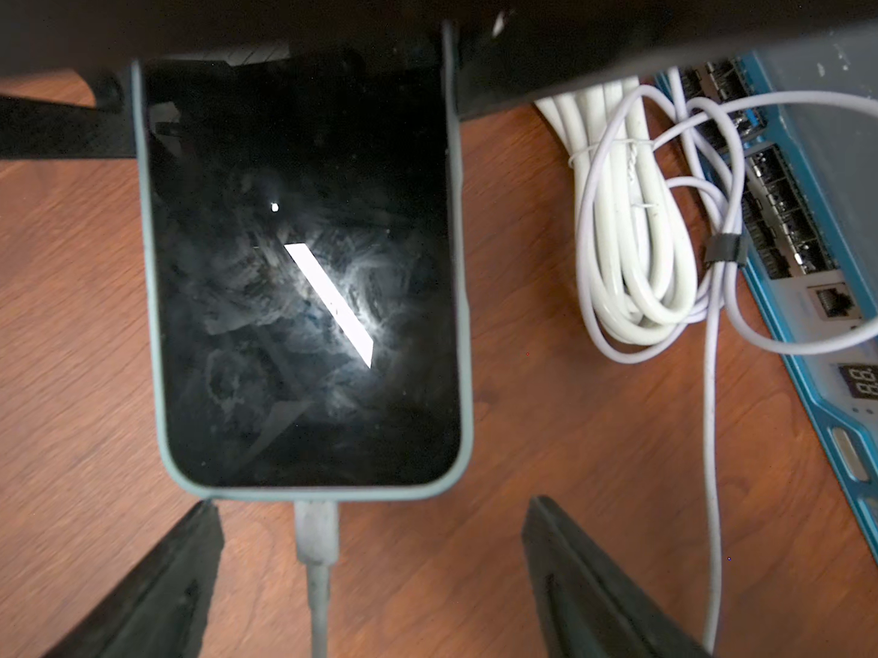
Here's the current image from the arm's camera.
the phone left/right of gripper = left
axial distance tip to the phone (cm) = 2.4
